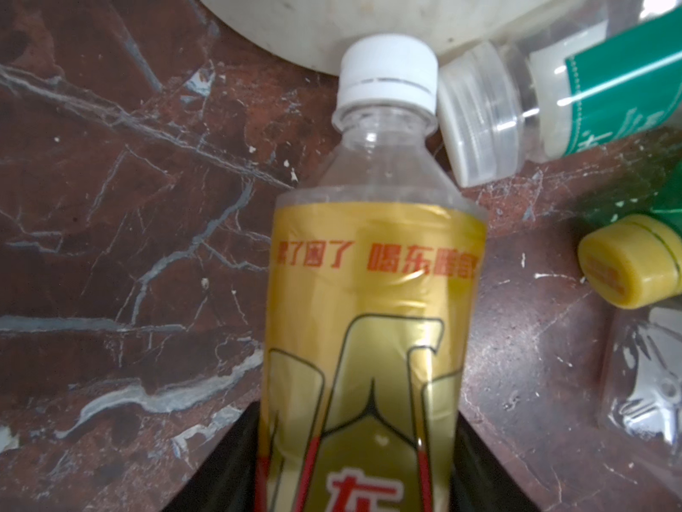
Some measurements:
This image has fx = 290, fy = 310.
(1) Estimate the camera's range to the gold-labelled bottle located at (368, 310).
Solution: 60 mm
(2) Depth check: is pixel (459, 41) in front of pixel (679, 152) from the camera's point of view? (yes/no)
Solution: Yes
(3) Please report the distance between the lens and pixel (114, 413).
Solution: 135 mm
